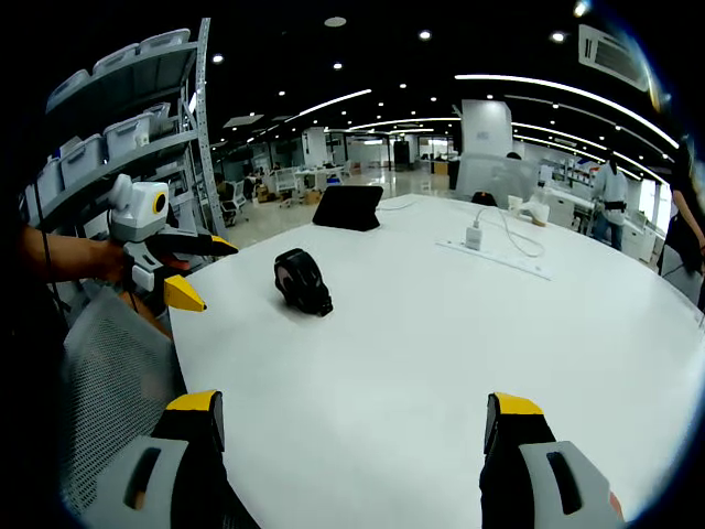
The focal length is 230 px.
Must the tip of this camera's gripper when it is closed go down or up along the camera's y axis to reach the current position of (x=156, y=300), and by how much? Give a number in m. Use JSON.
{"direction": "up", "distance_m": 0.042}

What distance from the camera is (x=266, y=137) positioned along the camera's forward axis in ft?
15.948

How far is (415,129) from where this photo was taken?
4.769 metres

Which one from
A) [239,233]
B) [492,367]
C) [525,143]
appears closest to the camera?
[492,367]

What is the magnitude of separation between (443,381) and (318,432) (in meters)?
0.138

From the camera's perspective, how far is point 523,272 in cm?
39.9

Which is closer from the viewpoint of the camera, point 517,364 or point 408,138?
point 517,364

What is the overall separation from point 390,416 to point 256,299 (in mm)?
309

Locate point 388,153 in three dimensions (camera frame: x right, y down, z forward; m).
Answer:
(0.776, -3.051, 4.930)

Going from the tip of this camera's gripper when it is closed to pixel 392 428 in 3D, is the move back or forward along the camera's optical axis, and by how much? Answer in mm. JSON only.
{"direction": "forward", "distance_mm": 58}

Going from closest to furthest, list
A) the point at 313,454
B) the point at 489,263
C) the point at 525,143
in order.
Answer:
the point at 313,454, the point at 489,263, the point at 525,143

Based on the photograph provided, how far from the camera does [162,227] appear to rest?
0.728 ft

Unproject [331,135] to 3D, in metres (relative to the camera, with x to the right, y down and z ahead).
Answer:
(-0.619, -3.678, 4.996)

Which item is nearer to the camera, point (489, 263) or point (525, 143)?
point (489, 263)

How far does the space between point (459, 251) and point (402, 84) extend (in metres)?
5.022

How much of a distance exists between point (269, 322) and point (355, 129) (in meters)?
5.964

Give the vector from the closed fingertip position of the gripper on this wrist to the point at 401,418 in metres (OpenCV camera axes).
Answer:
(0.039, 0.068, 0.066)

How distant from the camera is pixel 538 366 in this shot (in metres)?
0.209

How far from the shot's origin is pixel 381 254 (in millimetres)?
513

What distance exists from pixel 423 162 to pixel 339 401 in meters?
5.942

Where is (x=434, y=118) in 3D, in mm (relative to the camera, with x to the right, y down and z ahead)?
(1962, -4063, 4523)

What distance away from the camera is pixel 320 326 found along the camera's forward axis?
319 millimetres

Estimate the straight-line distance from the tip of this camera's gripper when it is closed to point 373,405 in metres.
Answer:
0.104

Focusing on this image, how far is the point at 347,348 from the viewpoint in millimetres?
279

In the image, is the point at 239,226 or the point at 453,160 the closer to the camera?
the point at 239,226

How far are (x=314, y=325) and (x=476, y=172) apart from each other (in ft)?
3.943

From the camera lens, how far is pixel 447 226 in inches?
25.99
